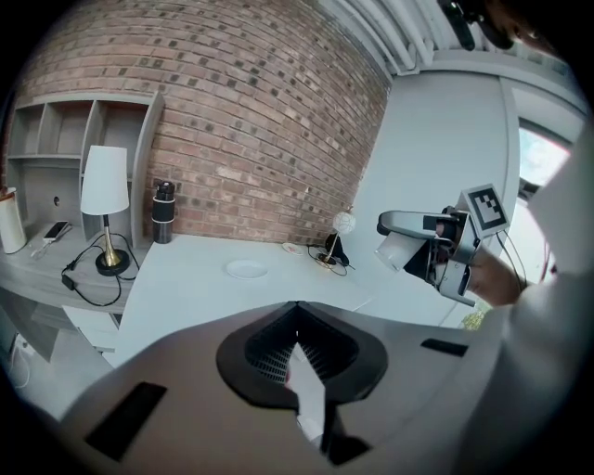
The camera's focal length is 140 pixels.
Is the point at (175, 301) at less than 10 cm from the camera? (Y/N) N
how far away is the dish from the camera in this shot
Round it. 56 cm
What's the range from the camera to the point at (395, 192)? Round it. 93 cm
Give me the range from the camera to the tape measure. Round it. I can't spot any tape measure.
